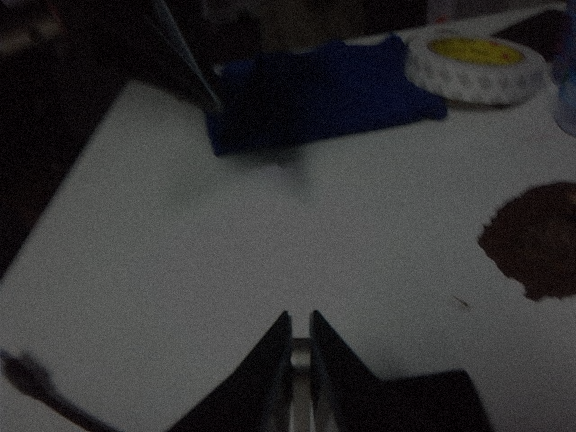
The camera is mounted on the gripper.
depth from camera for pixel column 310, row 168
It's 32.7cm away.

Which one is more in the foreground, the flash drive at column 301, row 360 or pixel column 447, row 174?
Should be the flash drive at column 301, row 360.

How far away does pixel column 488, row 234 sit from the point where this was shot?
Its depth is about 23.9cm.

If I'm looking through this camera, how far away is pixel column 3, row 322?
Somewhere near 24.8cm.

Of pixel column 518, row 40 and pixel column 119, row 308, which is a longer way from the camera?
It's pixel column 518, row 40.

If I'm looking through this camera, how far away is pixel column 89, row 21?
It's roughly 17.1cm from the lens.

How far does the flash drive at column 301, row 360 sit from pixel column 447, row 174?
That's roughly 23.3cm.

